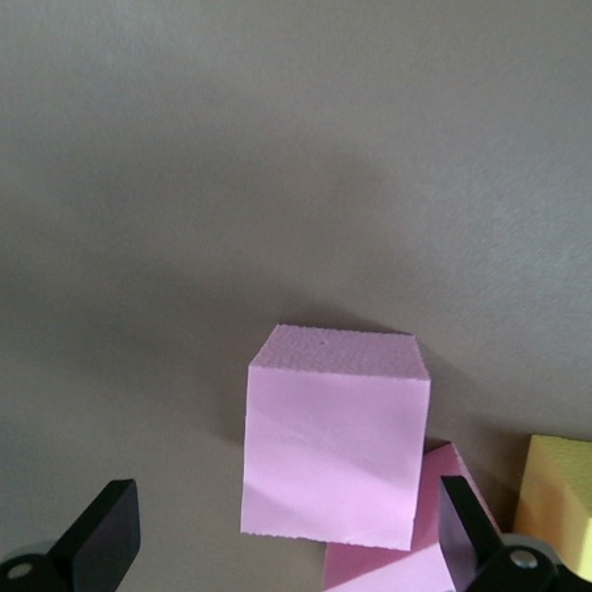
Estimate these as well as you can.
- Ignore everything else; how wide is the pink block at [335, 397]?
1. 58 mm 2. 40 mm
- 1
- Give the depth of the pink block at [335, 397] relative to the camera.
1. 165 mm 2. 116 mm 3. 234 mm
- 1
